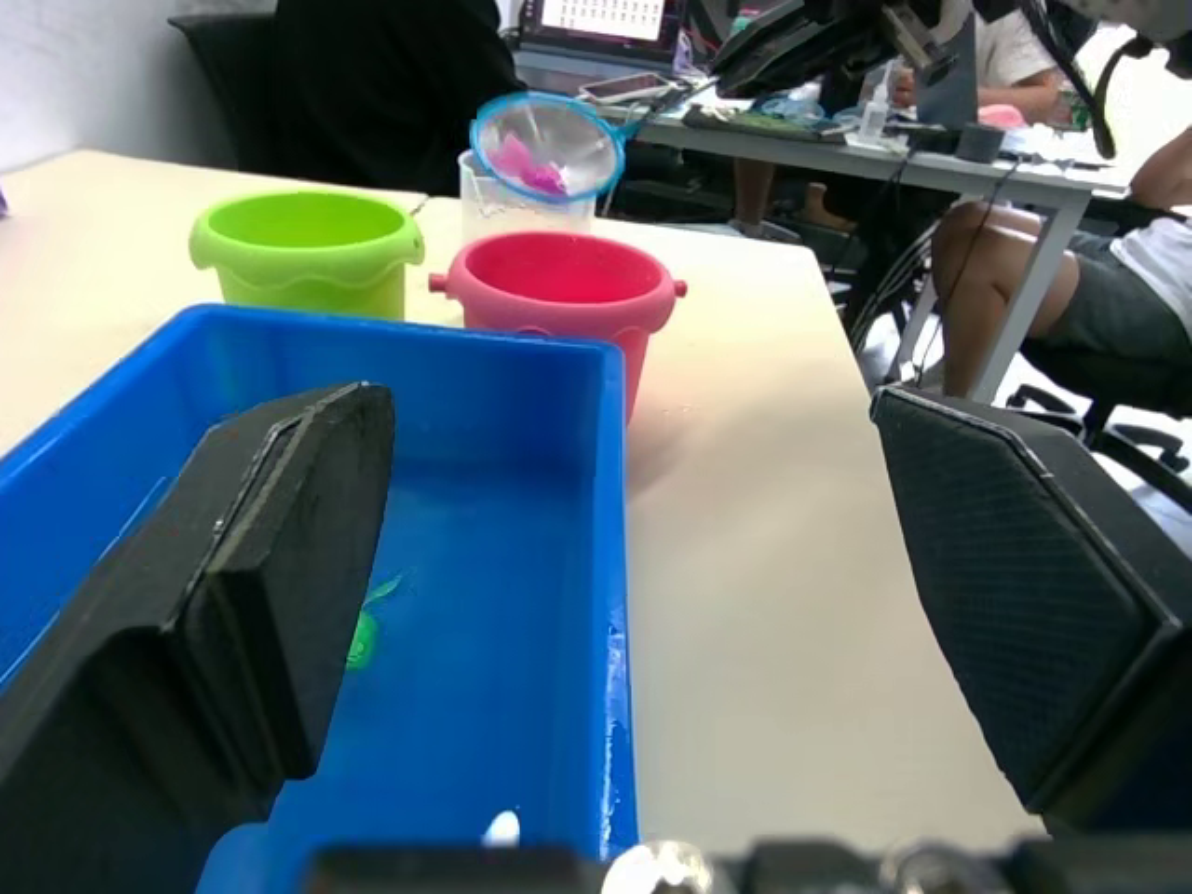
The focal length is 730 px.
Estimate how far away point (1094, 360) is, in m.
1.23
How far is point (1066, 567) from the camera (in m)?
0.06
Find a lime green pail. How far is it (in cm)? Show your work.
Pixel: (311, 269)
Opposite edges: (190, 239), (422, 262)
Span in the image = sqrt((422 - 190)^2 + (262 - 239)^2) = 233 px
Real span: about 10.9 cm
Depth = focal length * real span / span in the image = 730 * 10.9 / 233 = 34.2 cm
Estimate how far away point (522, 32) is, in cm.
140.3
